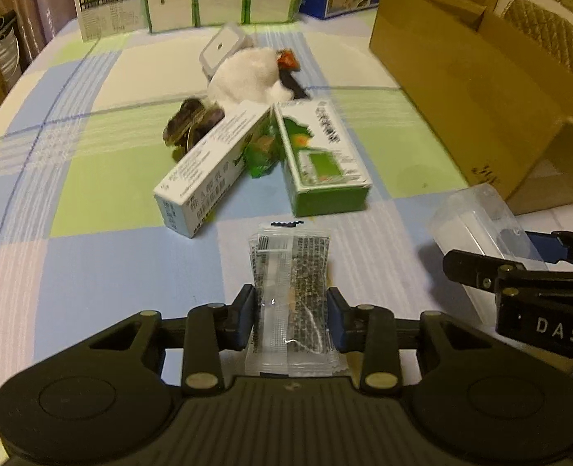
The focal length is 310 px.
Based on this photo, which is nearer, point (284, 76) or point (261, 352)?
point (261, 352)

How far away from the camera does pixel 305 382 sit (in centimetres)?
6.3

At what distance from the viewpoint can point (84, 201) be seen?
0.737 feet

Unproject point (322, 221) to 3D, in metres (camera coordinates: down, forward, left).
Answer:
(-0.009, 0.234, -0.027)

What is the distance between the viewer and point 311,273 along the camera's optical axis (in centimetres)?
15.3

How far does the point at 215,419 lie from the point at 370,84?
400 mm

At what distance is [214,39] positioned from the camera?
1.036 feet

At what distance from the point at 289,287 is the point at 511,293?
10.2 cm

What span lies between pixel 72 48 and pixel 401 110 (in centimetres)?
56.4

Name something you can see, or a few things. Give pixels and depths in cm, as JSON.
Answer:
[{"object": "green wrapper", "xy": [261, 159], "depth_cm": 24.2}, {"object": "table", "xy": [95, 270], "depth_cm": 19.4}]

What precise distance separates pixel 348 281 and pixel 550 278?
0.14 m

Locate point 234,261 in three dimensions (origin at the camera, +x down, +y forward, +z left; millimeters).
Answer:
(20, 210, 36)

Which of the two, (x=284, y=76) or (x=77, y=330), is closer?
(x=77, y=330)

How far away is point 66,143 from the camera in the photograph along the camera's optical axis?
10.26 inches

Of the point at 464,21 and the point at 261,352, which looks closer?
the point at 261,352

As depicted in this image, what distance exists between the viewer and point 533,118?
6.73 inches

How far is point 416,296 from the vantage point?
205 millimetres

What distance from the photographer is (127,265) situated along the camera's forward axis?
0.20 meters
